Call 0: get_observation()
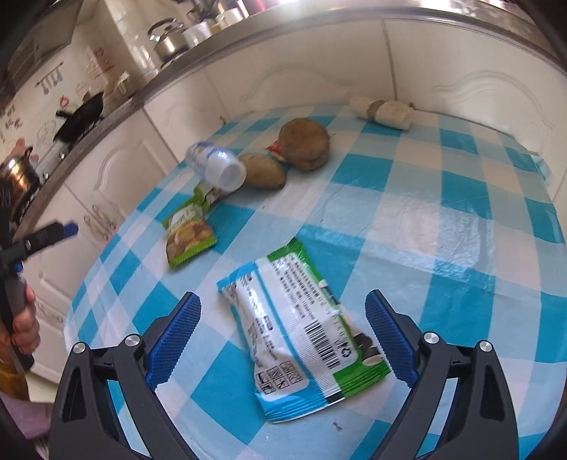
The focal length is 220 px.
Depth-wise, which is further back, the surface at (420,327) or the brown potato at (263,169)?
brown potato at (263,169)

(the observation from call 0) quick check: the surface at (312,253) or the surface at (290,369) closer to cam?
surface at (290,369)

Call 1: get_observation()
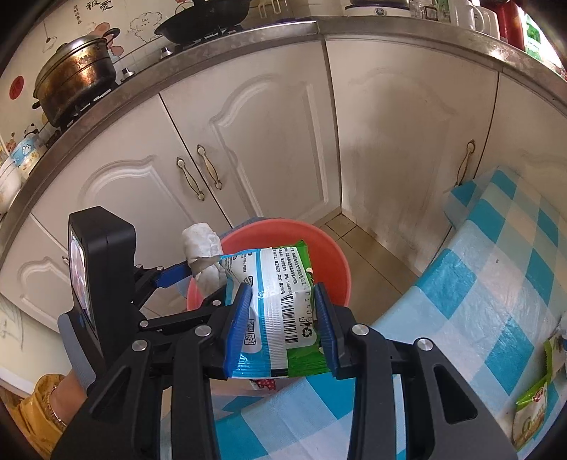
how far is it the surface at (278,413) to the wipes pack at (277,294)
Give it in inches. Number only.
3.7

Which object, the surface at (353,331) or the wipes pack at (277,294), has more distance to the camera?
wipes pack at (277,294)

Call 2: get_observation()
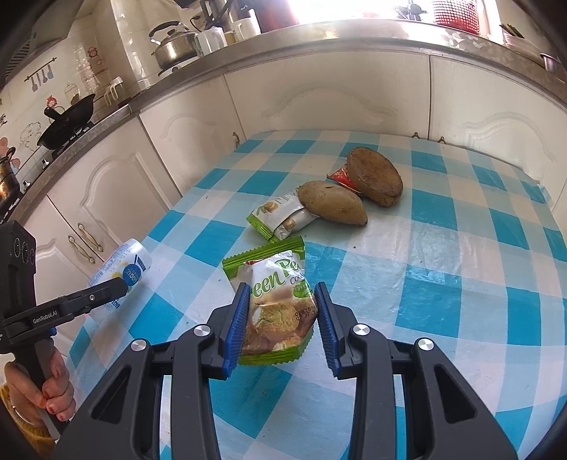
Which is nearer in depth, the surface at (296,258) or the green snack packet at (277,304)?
green snack packet at (277,304)

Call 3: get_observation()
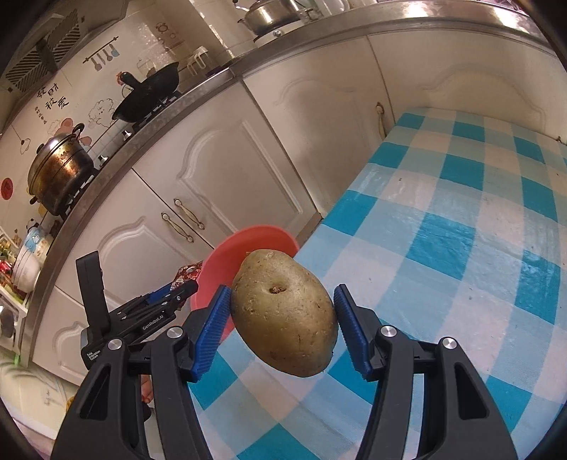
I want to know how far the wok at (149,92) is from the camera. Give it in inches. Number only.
19.3

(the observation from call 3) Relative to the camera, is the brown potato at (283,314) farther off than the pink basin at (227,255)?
No

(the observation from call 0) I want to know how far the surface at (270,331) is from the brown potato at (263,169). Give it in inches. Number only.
6.2

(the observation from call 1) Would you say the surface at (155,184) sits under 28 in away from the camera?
Yes

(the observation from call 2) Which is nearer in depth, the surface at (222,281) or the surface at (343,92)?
surface at (222,281)

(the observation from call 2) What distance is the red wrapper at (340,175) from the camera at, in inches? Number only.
9.6

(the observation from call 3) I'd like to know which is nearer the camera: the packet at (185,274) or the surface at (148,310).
surface at (148,310)

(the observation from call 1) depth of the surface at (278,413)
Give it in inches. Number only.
4.6

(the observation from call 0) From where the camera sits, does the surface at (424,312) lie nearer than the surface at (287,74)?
Yes

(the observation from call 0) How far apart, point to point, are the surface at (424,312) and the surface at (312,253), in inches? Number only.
3.7

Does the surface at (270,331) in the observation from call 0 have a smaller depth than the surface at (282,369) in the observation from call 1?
No

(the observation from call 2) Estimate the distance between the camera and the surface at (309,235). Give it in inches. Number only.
8.3

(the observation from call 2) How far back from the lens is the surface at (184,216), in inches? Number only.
11.2

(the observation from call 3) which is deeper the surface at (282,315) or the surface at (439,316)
surface at (439,316)

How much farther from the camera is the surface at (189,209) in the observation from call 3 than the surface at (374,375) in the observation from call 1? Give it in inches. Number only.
20.9

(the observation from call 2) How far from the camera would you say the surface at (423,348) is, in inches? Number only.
2.4

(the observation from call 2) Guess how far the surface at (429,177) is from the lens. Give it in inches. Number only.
9.4

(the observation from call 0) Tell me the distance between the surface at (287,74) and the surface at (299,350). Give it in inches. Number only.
17.2

